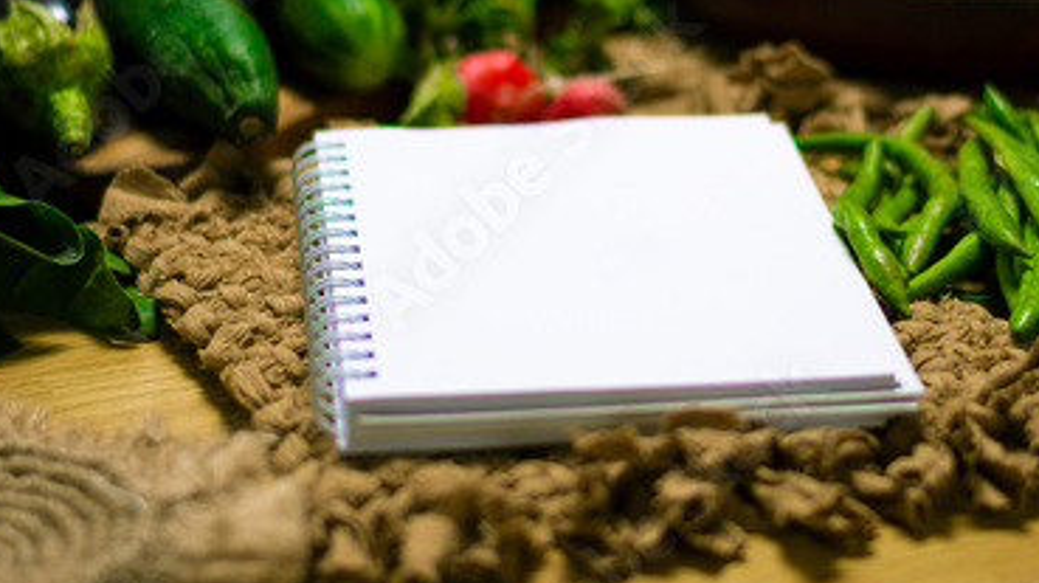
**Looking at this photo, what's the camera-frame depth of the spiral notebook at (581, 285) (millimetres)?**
611 millimetres

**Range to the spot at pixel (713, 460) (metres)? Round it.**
0.55 metres

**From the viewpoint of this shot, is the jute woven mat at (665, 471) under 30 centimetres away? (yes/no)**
no

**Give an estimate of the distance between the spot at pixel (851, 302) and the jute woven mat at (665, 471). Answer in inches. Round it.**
4 inches

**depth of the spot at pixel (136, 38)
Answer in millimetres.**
714 millimetres

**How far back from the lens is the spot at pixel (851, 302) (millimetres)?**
610 millimetres

